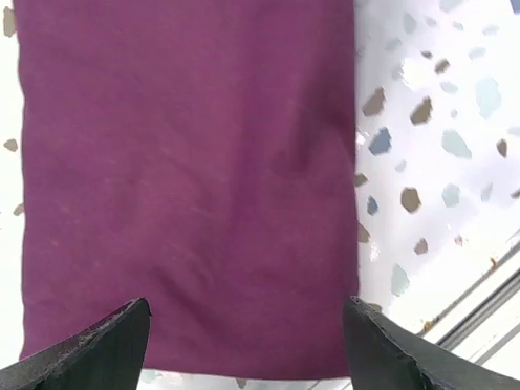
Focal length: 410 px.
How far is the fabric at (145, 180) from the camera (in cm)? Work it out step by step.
Actual size ≈ 20.4 cm
Edges: (24, 180), (352, 180)
Size in the image = 352 - 24 = 328 px
Distance = focal length · actual size / size in the image = 410 · 20.4 / 328 = 25.5 cm
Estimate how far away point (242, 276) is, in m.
0.24
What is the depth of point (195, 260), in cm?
24.0
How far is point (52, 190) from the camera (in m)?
0.25
